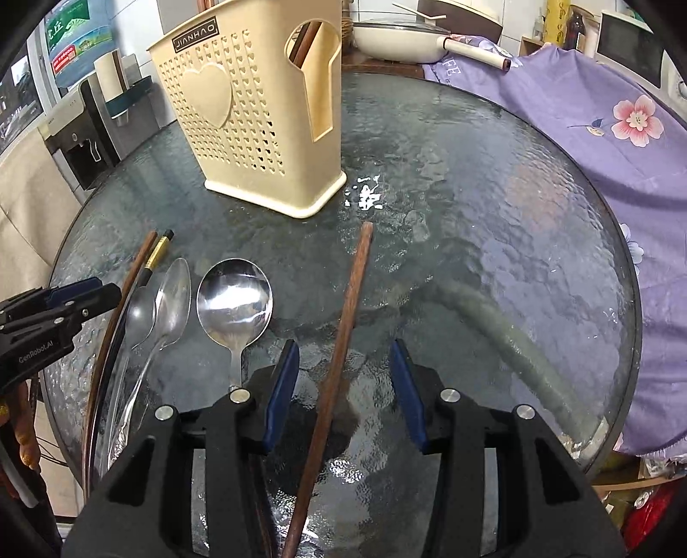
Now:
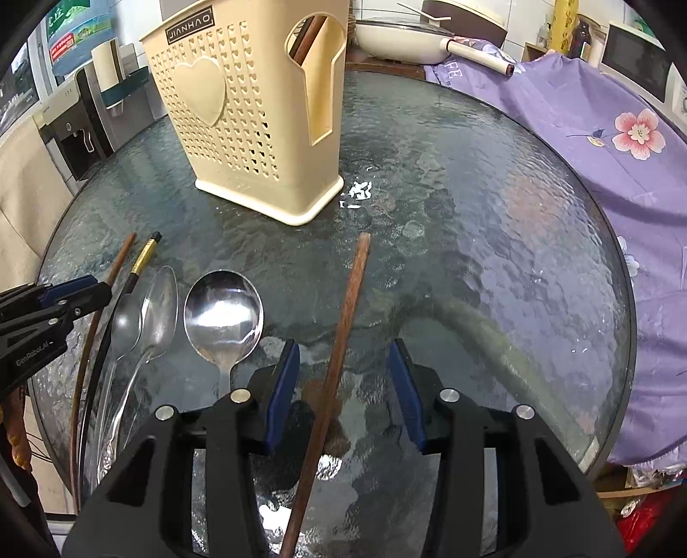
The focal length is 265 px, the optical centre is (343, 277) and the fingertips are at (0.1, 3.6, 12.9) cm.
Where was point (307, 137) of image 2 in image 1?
[309, 134]
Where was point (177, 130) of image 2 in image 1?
[186, 134]
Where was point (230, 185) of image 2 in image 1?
[239, 183]
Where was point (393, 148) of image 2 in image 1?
[394, 144]
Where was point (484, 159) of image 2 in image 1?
[482, 151]
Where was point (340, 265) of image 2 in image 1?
[345, 252]
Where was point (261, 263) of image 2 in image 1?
[269, 253]
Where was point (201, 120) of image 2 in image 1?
[209, 123]
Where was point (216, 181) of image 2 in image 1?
[225, 181]
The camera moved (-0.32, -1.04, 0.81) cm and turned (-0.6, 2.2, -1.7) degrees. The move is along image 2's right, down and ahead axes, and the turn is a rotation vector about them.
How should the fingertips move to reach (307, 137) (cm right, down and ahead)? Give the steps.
In image 1: (309, 134)
Lens distortion: too large to triangulate
Depth: about 13.5 cm
Right of the camera: about -2.0 cm
Down from the camera: about -8.0 cm
From the fingertips = (right, down, depth) - fingertips = (-2.0, -8.0, 13.5) - (0.1, 3.6, 12.9) = (-2.1, -11.6, 0.6) cm
Between the fingers? no
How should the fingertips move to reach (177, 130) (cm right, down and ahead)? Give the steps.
In image 1: (186, 134)
Lens distortion: too large to triangulate
Depth: about 16.1 cm
Right of the camera: about -13.7 cm
Down from the camera: about -12.1 cm
From the fingertips = (right, down, depth) - fingertips = (-13.7, -12.1, 16.1) - (0.1, 3.6, 12.9) = (-13.8, -15.7, 3.2) cm
Between the fingers? no
